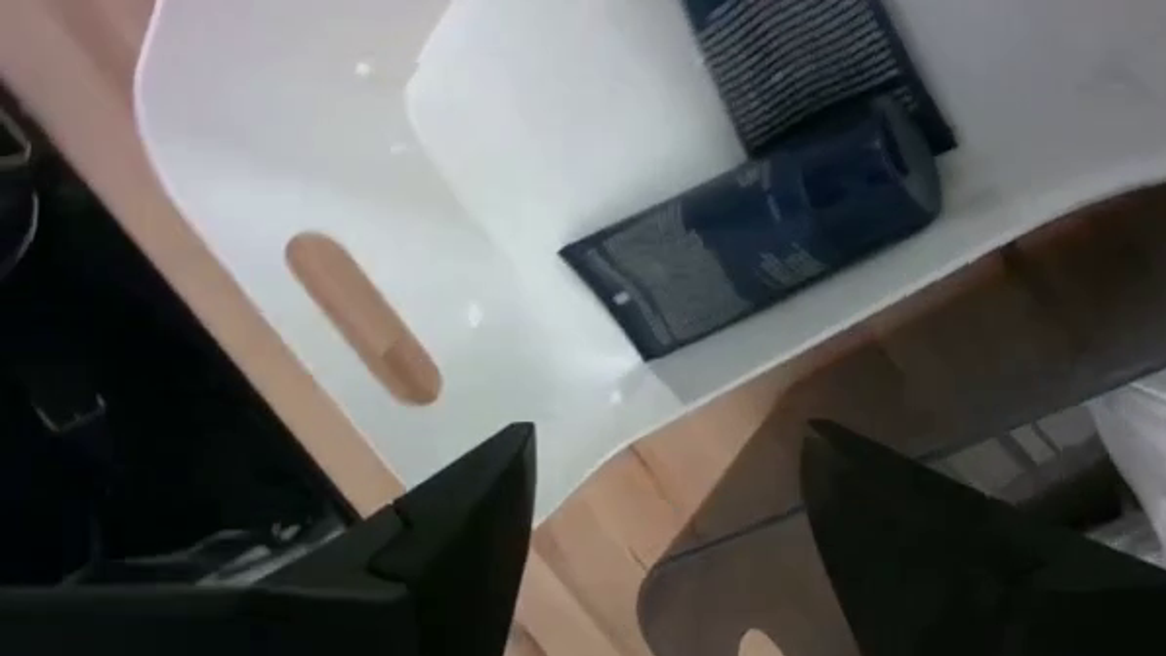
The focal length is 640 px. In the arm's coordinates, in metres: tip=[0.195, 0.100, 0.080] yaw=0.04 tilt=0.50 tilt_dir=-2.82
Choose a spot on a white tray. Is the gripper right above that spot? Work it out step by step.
White tray: pixel (295, 178)
Going straight down, the gripper lands at: (746, 367)
Gap right in the picture ≈ -0.129 m
Gap up in the picture ≈ 0.026 m
Picture right, in the arm's axes = (cos(yaw), sin(yaw)) = (cos(0.04), sin(0.04)) = (0.999, 0.040)
Picture up, in the arm's axes = (-sin(yaw), cos(yaw)) = (-0.040, 0.999)
Move = gap right × picture right + gap up × picture up = -0.129 × (0.999, 0.040) + 0.026 × (-0.040, 0.999) = (-0.130, 0.021) m
Goal = tip + move = (0.195, 0.100) + (-0.130, 0.021) = (0.065, 0.121) m
Distance to move = √((-0.130)² + 0.021²) = 0.132 m
Lined up (within 0.02 m)? 0.132 ≥ 0.02, so no
